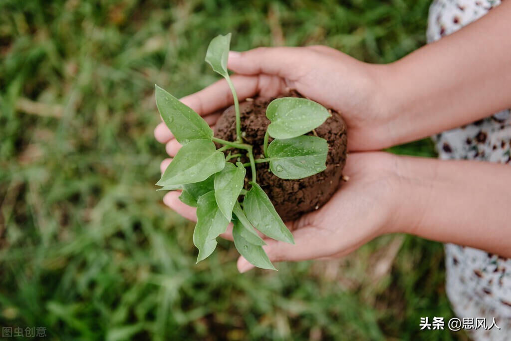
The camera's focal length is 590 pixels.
Width-wise, the ball of soil comes in at 3.5in.
The picture puts the seedling at a depth of 13.5in.
The estimated distance from the ball of soil @ (274, 185) to the seedling @ (229, 176) is 1.9in.
